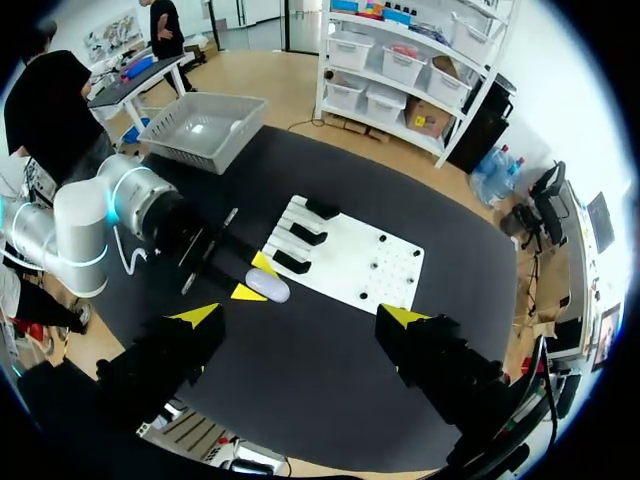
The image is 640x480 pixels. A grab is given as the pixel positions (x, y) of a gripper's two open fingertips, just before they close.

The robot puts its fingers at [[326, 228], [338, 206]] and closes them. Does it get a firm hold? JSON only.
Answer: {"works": true}

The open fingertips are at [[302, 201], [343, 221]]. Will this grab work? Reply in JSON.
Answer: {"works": true}

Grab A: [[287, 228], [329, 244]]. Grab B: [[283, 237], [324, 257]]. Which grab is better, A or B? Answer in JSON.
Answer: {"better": "A", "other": "slips"}

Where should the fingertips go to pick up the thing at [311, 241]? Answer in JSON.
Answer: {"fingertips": [[302, 247], [312, 228]]}

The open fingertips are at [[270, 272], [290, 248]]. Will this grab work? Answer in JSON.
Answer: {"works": false, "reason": "blocked"}

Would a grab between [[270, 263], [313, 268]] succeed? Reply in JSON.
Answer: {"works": true}

